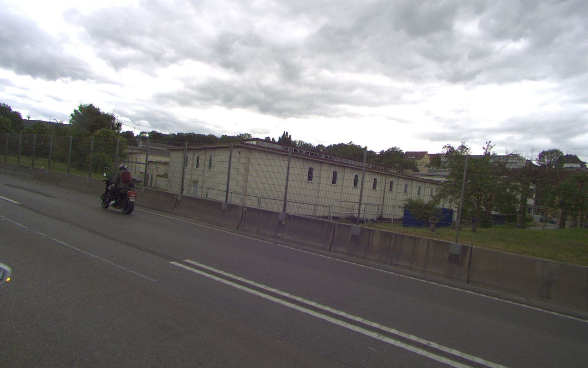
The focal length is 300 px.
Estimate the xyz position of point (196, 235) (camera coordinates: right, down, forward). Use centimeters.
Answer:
(-277, 118, 851)

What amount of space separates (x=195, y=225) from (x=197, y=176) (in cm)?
2536

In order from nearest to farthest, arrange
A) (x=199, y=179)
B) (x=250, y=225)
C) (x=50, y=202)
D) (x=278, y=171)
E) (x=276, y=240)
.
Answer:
(x=276, y=240)
(x=250, y=225)
(x=50, y=202)
(x=278, y=171)
(x=199, y=179)

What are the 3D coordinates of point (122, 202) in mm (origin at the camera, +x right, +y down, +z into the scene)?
(-5929, 350, 10382)

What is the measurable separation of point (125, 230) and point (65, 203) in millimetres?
5749

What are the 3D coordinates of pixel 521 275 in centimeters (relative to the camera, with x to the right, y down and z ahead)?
(499, 176, 666)

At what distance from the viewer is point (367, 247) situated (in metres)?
8.34

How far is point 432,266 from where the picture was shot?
7.49 metres

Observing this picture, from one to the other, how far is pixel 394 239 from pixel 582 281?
3787 mm

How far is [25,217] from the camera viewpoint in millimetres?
7788

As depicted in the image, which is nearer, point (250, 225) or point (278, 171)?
point (250, 225)

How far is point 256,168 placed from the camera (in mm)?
27517

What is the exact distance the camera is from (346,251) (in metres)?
8.54

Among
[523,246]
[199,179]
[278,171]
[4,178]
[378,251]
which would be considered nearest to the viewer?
[378,251]

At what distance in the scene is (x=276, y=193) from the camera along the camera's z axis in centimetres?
2911

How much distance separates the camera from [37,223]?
287 inches

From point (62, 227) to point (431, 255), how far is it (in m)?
9.03

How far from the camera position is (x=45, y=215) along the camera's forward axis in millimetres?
8438

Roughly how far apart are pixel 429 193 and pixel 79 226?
47.8 metres

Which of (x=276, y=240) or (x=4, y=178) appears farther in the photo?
(x=4, y=178)

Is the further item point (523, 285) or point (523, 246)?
point (523, 246)

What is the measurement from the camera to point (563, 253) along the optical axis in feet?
37.0

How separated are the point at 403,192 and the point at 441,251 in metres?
37.4
